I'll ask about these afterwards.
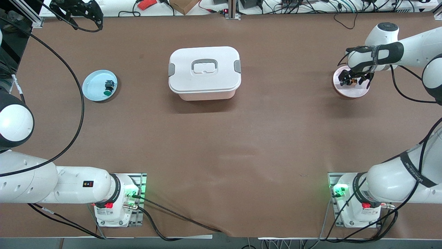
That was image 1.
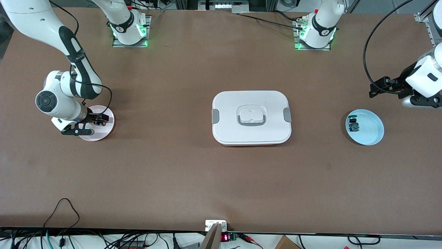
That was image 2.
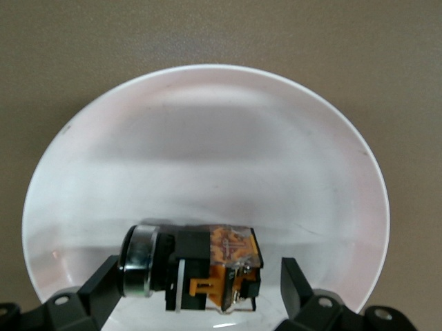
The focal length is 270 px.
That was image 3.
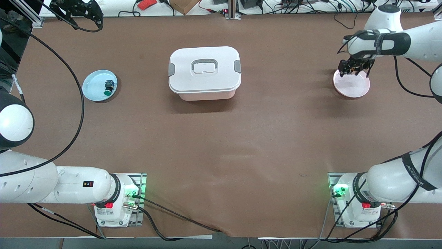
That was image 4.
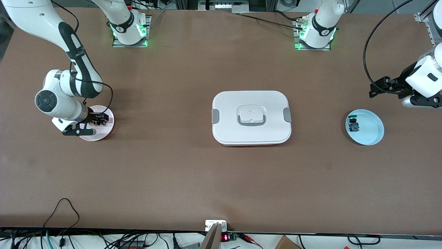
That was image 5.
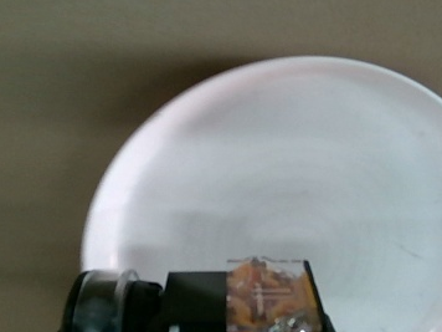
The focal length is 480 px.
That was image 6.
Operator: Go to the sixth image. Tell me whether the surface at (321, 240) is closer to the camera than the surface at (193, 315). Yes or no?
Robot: No
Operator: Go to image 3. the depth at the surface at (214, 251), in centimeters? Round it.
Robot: Its depth is about 13 cm.
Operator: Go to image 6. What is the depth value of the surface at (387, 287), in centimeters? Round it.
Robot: Roughly 23 cm from the viewpoint.
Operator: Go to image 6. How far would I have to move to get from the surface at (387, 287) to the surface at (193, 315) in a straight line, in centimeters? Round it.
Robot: That's roughly 14 cm.
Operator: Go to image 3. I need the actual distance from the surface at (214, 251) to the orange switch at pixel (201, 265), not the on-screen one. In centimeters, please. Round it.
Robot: About 1 cm, straight-line.
